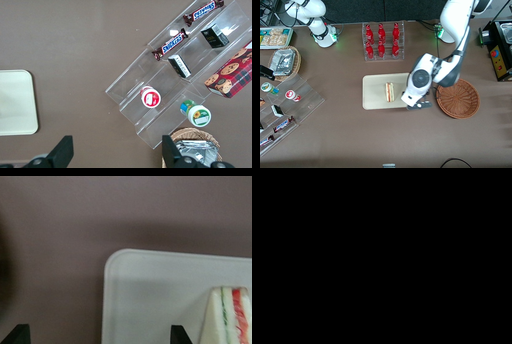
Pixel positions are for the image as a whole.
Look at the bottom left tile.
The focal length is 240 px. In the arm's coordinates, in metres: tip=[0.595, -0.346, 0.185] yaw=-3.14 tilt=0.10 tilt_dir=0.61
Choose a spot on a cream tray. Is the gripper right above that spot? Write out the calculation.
Cream tray: at (156, 303)
Spot straight below the gripper: (121, 260)
Gap right in the image ≈ 0.051 m
Gap up in the image ≈ -0.068 m
Image right, in the arm's axes = (cos(yaw), sin(yaw)) = (cos(-3.14), sin(-3.14)) = (-1.000, -0.002)
Image up, in the arm's axes = (-sin(yaw), cos(yaw)) = (0.002, -1.000)
Move = gap right · image right + gap up · image up = 0.051 · (-1.000, -0.002) + (-0.068) · (0.002, -1.000) = (-0.051, 0.068) m
New position = tip + move = (0.595, -0.346) + (-0.051, 0.068) = (0.544, -0.278) m
Length of the move = √((-0.051)² + 0.068²) = 0.085 m
Lined up (within 0.02 m)? 0.085 ≥ 0.02, so no
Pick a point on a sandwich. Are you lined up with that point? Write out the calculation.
Sandwich: at (232, 324)
Spot straight below the gripper: (121, 260)
Gap right in the image ≈ 0.146 m
Gap up in the image ≈ -0.076 m
Image right, in the arm's axes = (cos(yaw), sin(yaw)) = (cos(-3.14), sin(-3.14)) = (-1.000, -0.002)
Image up, in the arm's axes = (-sin(yaw), cos(yaw)) = (0.002, -1.000)
Move = gap right · image right + gap up · image up = 0.146 · (-1.000, -0.002) + (-0.076) · (0.002, -1.000) = (-0.146, 0.076) m
New position = tip + move = (0.595, -0.346) + (-0.146, 0.076) = (0.449, -0.270) m
Length of the move = √((-0.146)² + 0.076²) = 0.165 m
Lined up (within 0.02 m)? 0.165 ≥ 0.02, so no
